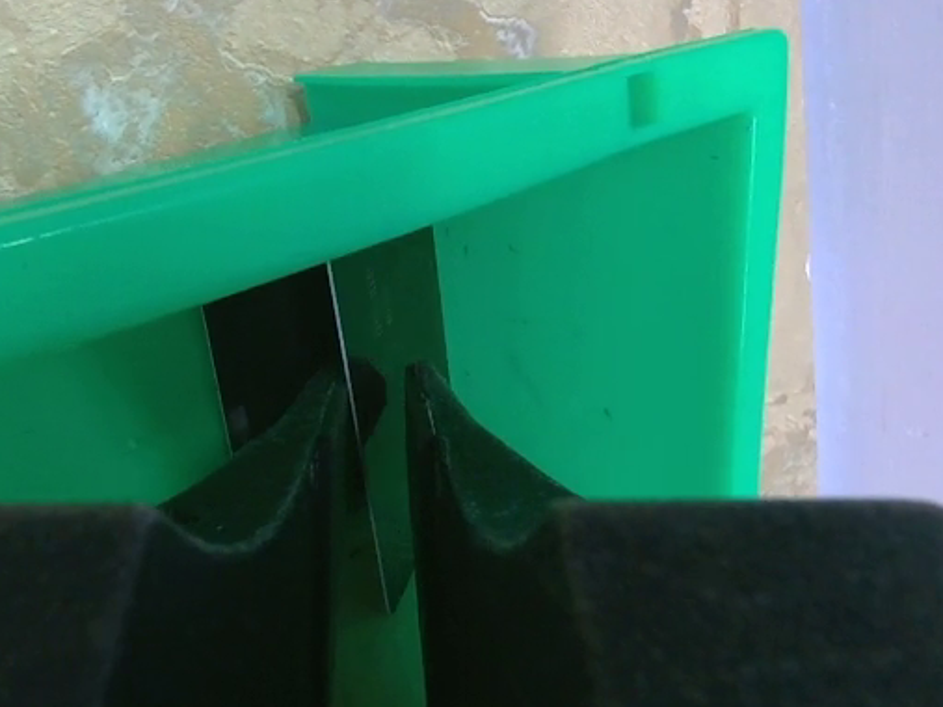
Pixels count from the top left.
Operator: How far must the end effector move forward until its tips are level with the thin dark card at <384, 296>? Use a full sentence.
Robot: Along the gripper's pointing direction, the thin dark card at <384, 296> lies ahead of the fingertips by 19 mm.
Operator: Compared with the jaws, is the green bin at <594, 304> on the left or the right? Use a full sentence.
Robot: For alignment with the green bin at <594, 304>, the direction of travel is right.
